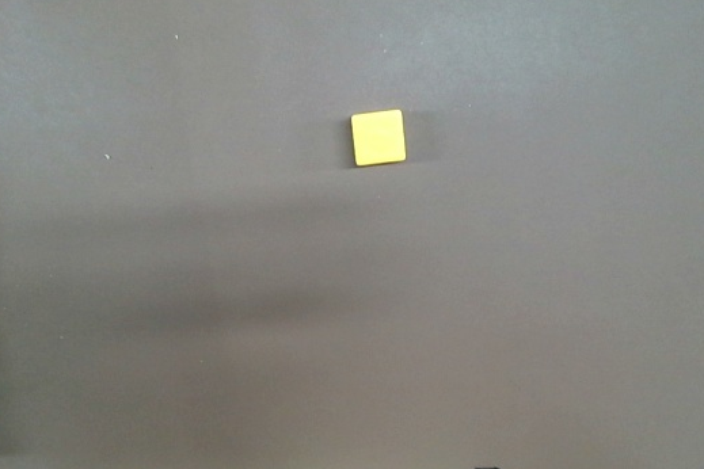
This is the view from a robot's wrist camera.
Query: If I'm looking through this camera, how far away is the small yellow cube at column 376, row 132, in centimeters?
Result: approx. 53.4 centimeters
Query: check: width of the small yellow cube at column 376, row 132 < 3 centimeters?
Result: no
